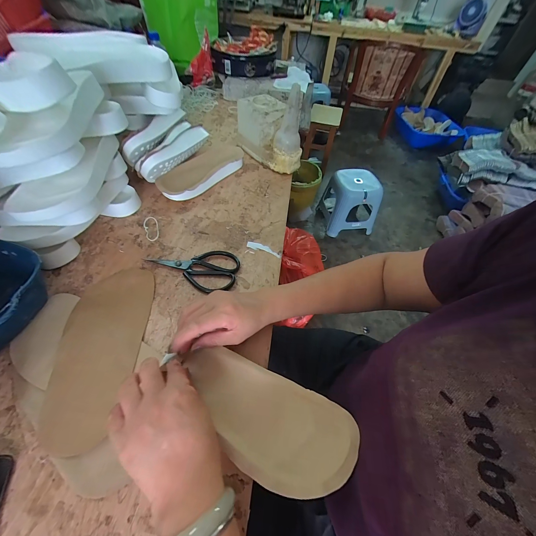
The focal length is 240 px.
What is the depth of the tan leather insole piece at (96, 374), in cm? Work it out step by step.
Edge pixels: (121, 270), (68, 457)
Real size ≈ 28.2 cm
Apparent size = √((121 − 68)² + (457 − 270)²) = 194 px
Distance from the camera = focal length × real size / apparent size = 240 × 28.2 / 194 = 34.9 cm
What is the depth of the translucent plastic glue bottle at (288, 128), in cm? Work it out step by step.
Edge pixels: (294, 83), (286, 173)
Real size ≈ 22.7 cm
Apparent size = √((294 − 286)² + (173 − 83)²) = 90 px
Distance from the camera = focal length × real size / apparent size = 240 × 22.7 / 90 = 60.5 cm
